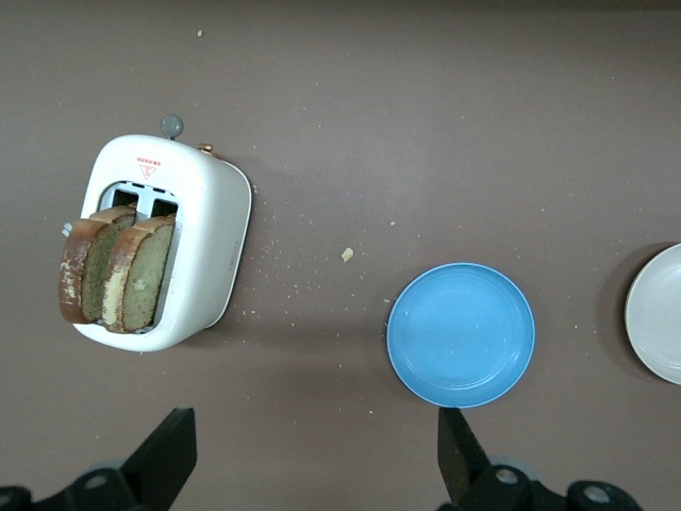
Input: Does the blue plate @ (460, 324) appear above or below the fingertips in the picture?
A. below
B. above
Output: B.
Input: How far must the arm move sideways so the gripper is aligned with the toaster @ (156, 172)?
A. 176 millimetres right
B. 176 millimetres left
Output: B.
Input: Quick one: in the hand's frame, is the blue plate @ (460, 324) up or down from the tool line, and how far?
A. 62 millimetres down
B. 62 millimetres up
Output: A.
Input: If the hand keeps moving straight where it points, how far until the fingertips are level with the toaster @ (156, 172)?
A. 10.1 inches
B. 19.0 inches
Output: A.
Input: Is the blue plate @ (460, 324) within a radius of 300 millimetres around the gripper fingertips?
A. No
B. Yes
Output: A.
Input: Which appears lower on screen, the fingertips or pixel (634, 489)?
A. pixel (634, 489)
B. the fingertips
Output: A.
